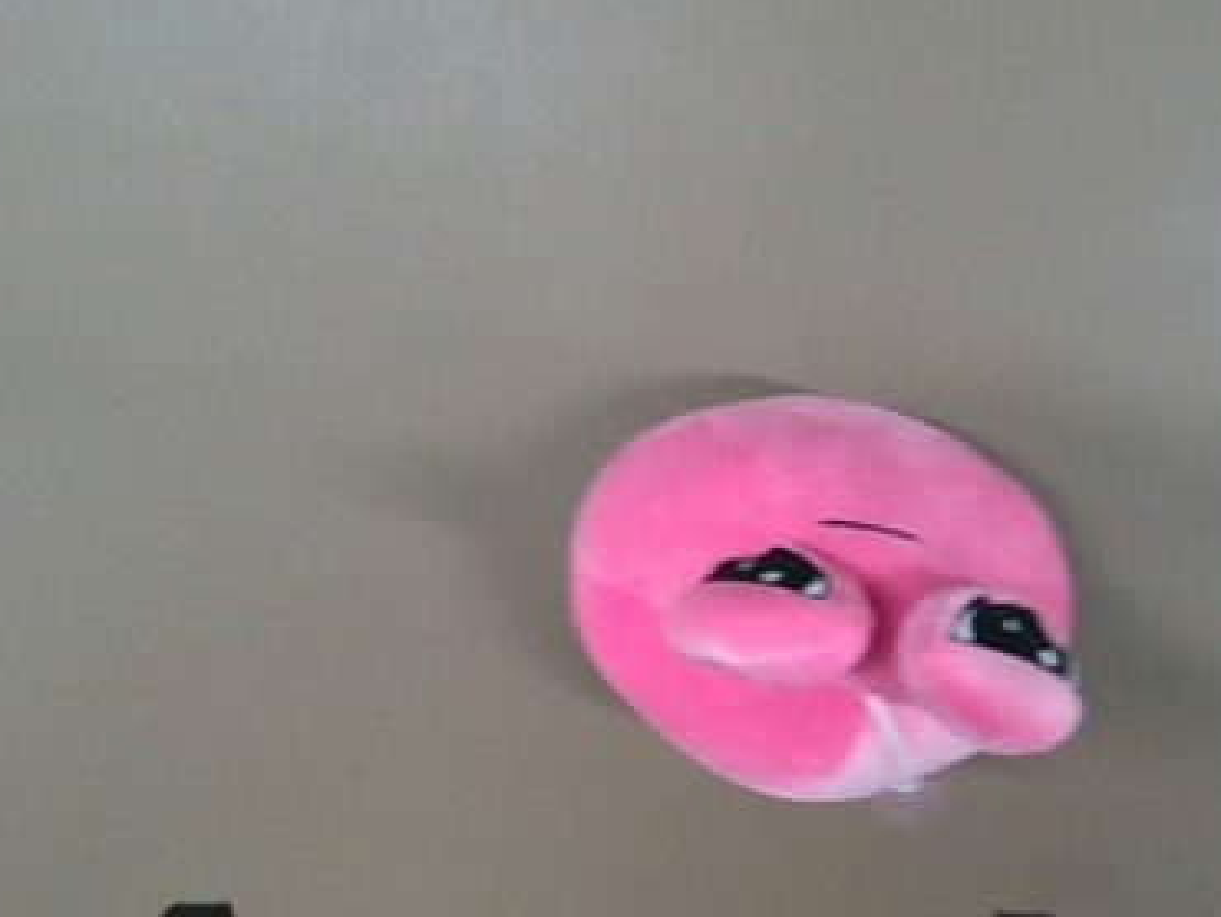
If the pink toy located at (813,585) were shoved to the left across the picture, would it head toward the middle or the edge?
the middle
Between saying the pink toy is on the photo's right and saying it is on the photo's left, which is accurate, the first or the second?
the first
